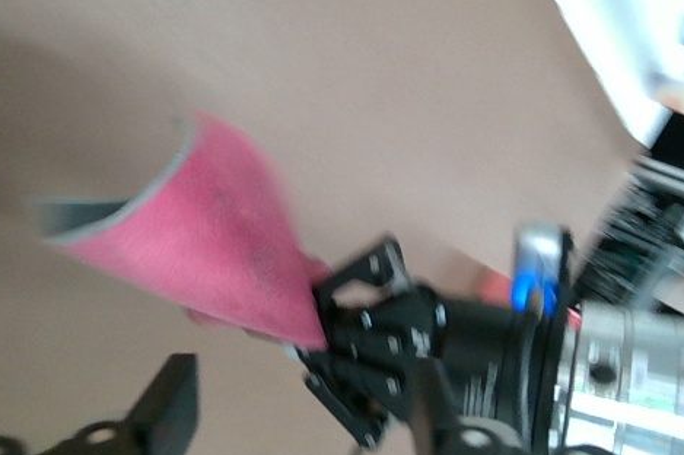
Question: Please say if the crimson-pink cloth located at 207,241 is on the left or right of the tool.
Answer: Left

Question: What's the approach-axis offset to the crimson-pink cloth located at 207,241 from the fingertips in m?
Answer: 0.094 m

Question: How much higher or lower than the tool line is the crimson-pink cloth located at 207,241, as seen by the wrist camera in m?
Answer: Up by 0.031 m

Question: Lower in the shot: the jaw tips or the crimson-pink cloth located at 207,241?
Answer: The jaw tips

